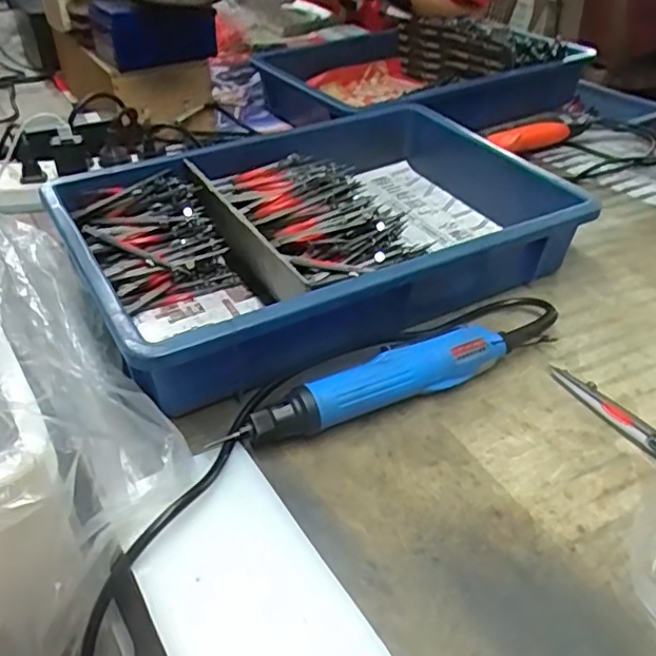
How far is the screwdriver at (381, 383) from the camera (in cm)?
44.2
